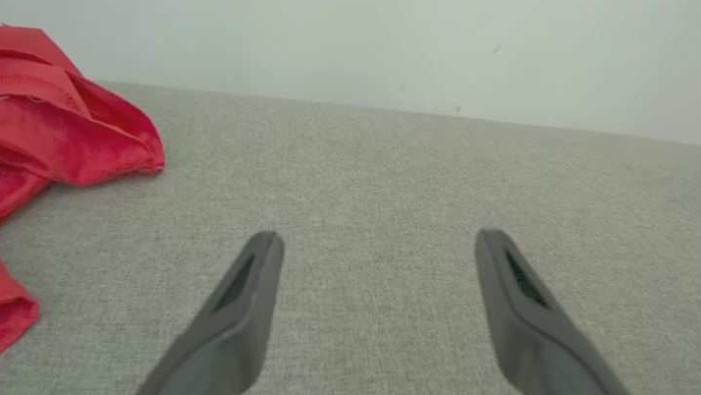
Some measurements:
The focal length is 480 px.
Prompt: Given the point at (670, 196) and the point at (197, 61), return the one closer to the camera.
Response: the point at (670, 196)

Prompt: Estimate depth: the point at (13, 269). [millimeters]
Response: approximately 194 mm

Prompt: Tell me the distance from the viewpoint to the point at (296, 9). [millimeters]
Response: approximately 569 mm

Prompt: Next: the point at (121, 276) or the point at (293, 189), which is closer to the camera?
Response: the point at (121, 276)

Prompt: So how far is the point at (296, 9) from the point at (13, 269)? [millimeters]
Response: approximately 458 mm

